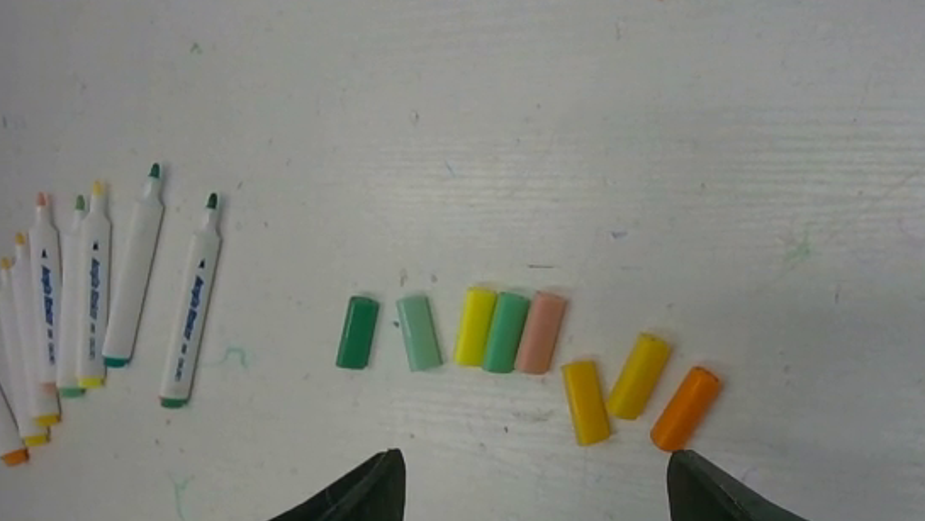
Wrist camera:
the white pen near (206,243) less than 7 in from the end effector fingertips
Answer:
Nope
